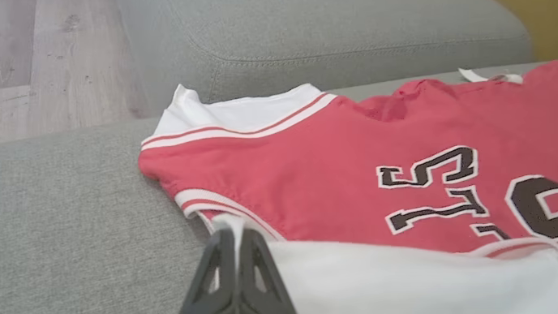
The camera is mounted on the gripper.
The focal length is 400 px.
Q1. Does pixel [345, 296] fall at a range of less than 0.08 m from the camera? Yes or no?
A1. no

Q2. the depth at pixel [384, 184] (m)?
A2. 0.24

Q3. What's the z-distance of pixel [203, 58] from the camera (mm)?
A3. 495

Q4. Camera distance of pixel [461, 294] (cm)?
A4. 11

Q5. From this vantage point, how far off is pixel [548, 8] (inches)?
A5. 27

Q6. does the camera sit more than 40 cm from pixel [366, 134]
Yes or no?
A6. no

